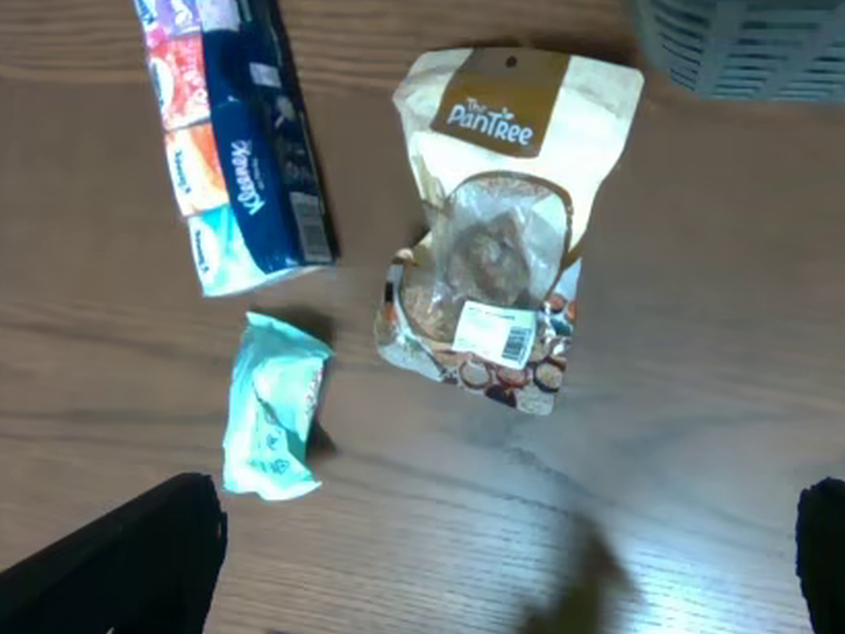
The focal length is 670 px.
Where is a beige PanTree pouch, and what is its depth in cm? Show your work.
Pixel: (517, 112)
Edge pixels: (440, 382), (529, 50)
Size in the image = √((529 - 440)² + (382 - 50)²) = 344 px
Real size ≈ 20.9 cm
Distance from the camera = focal length × real size / size in the image = 670 × 20.9 / 344 = 40.7 cm
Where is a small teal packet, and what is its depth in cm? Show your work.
Pixel: (284, 356)
Edge pixels: (268, 498), (284, 323)
Size in the image = √((284 - 268)² + (498 - 323)²) = 176 px
Real size ≈ 11.4 cm
Distance from the camera = focal length × real size / size in the image = 670 × 11.4 / 176 = 43.4 cm
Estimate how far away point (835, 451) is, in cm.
40.5
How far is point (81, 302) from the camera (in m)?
0.501
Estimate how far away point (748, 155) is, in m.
0.414
